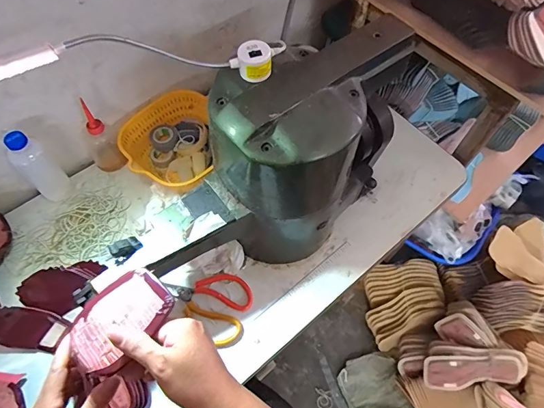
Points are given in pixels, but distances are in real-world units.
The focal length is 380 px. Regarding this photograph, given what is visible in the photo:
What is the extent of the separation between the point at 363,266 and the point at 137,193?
1.521ft

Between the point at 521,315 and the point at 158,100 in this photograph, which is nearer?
the point at 158,100

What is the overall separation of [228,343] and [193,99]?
0.503 meters

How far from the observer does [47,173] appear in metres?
0.707

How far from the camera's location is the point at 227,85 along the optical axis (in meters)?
0.472

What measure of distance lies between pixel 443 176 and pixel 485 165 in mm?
401

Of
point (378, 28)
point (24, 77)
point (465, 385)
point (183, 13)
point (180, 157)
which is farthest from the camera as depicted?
point (465, 385)

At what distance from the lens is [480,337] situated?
118.4 centimetres

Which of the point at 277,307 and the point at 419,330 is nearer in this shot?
the point at 277,307

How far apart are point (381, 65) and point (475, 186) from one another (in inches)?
28.23

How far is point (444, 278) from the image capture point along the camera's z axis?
1.380 metres

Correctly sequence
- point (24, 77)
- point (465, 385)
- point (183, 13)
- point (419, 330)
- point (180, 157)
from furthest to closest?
point (419, 330)
point (465, 385)
point (180, 157)
point (183, 13)
point (24, 77)

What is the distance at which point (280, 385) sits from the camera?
1.305 metres

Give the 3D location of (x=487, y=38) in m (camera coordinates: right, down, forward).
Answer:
(0.381, -0.293, 0.668)

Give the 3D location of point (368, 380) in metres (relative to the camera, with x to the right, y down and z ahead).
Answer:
(0.327, 0.597, 1.310)

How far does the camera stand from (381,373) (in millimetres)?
1314

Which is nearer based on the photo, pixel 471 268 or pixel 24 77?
pixel 24 77

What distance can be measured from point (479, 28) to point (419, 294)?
954mm

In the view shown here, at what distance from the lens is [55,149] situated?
0.746 meters

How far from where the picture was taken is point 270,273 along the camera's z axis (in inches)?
27.46

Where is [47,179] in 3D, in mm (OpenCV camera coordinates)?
(-425, -47, 714)

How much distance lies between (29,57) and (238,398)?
35.7 centimetres

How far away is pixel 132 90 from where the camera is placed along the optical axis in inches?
30.85
